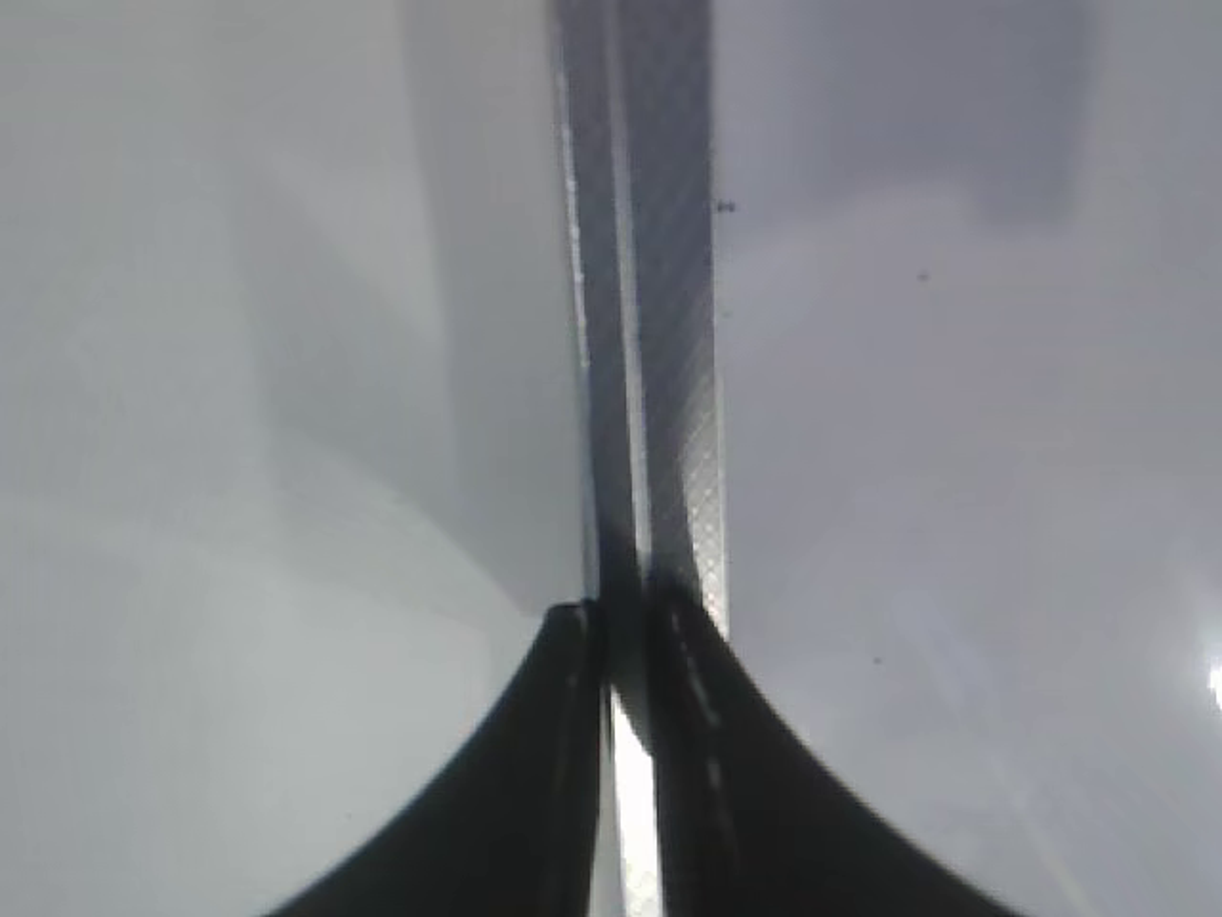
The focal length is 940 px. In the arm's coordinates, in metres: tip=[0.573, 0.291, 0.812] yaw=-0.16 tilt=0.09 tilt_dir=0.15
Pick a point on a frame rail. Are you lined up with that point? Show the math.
Frame rail: at (650, 287)
Where the gripper would land: (617, 607)
Error right in the picture: about 0.004 m
Error up in the picture: about 0.046 m
Picture right, in the arm's axes = (cos(yaw), sin(yaw)) = (cos(-0.16), sin(-0.16)) = (0.987, -0.159)
Picture up, in the arm's axes = (-sin(yaw), cos(yaw)) = (0.159, 0.987)
Move = error right * picture right + error up * picture up = 0.004 * (0.987, -0.159) + 0.046 * (0.159, 0.987) = (0.011, 0.045) m
Goal = tip + move = (0.573, 0.291) + (0.011, 0.045) = (0.584, 0.336) m
Length of the move = sqrt(0.011^2 + 0.045^2) = 0.046 m
Lined up (within 0.02 m)? 0.046 >= 0.02, so no
